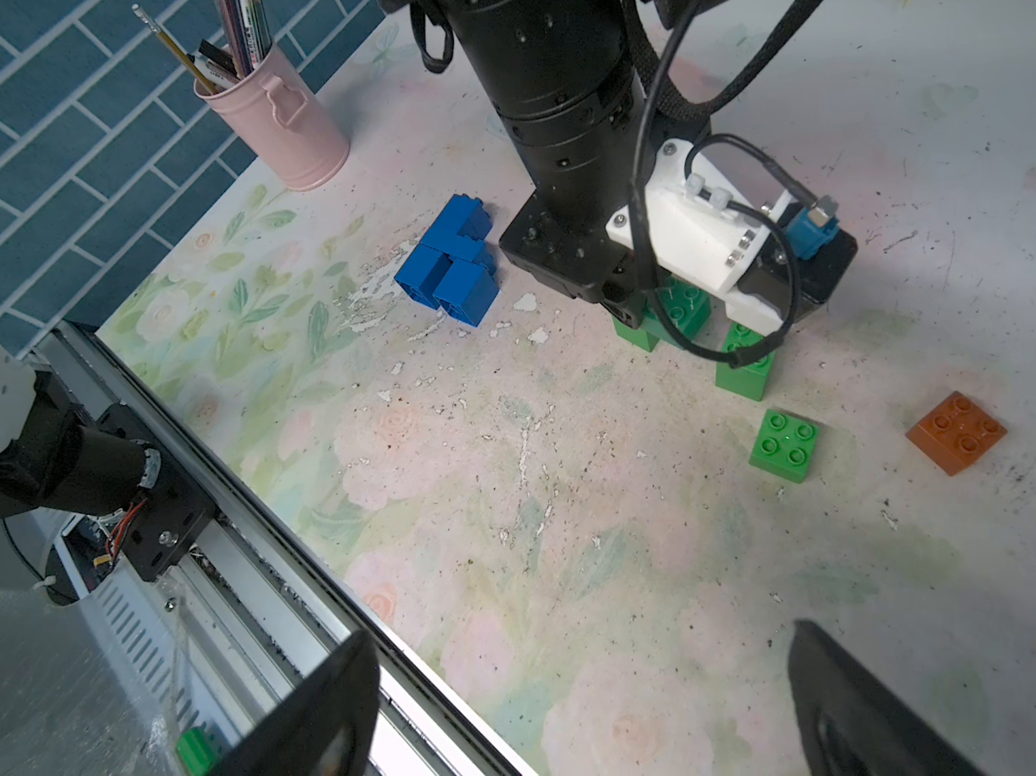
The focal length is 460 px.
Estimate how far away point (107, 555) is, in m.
0.400
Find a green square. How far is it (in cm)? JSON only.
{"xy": [785, 440], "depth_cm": 27.9}
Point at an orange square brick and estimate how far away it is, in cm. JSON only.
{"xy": [957, 431], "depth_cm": 25.7}
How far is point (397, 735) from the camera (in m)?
0.289
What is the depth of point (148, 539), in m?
0.386
